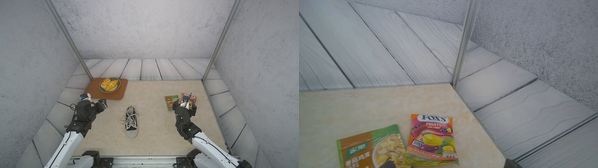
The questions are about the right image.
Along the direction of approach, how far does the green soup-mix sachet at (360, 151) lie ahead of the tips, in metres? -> About 0.110 metres along the axis.
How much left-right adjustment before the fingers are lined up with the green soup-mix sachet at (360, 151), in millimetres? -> Around 199 millimetres to the left.
